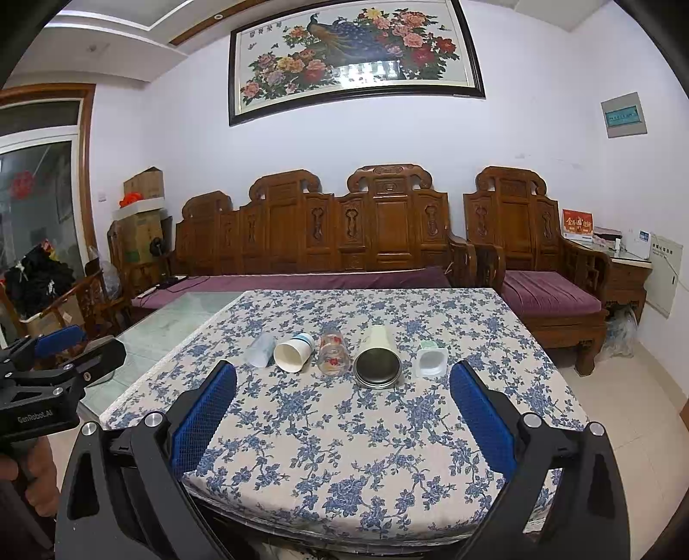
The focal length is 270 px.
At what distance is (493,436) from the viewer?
7.1cm

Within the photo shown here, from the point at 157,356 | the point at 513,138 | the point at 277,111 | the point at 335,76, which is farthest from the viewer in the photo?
the point at 277,111

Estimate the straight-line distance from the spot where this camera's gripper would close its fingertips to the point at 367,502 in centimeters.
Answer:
27.4

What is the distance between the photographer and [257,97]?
1.49 m

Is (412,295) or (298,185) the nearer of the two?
(412,295)

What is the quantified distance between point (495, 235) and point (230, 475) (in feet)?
5.58

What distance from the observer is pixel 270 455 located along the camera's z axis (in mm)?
344

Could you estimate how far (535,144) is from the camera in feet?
3.99

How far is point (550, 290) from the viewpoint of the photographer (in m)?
1.02

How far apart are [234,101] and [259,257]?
1.27m

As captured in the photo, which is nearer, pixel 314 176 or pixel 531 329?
pixel 531 329

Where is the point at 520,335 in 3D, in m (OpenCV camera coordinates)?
(0.468, 0.118, 0.578)

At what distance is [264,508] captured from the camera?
26.2cm

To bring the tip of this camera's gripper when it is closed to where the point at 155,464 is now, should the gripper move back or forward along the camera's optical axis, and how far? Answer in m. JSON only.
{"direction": "back", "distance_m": 0.082}

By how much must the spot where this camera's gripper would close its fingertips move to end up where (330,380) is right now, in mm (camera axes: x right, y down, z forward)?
(-27, 147, 393)

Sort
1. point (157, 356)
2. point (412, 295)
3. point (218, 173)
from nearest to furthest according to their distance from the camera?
point (157, 356), point (412, 295), point (218, 173)

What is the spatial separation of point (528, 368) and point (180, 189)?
252.7cm

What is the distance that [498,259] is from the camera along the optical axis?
0.94 metres

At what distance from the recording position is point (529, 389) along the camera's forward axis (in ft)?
1.31

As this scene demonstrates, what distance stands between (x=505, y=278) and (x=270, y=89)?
1969 millimetres

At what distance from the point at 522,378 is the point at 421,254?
1183 millimetres

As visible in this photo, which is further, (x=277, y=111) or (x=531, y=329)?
(x=277, y=111)

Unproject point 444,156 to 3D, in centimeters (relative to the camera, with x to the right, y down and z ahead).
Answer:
(63.3, -83.6, 141.8)

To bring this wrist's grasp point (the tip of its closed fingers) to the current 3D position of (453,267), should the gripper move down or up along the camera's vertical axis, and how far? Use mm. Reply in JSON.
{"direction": "up", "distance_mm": 153}

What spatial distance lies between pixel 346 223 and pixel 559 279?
1.36 metres

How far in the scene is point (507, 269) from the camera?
1.43 meters

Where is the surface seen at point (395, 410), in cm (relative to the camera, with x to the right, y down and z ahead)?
(9.2, 21.0, 42.5)
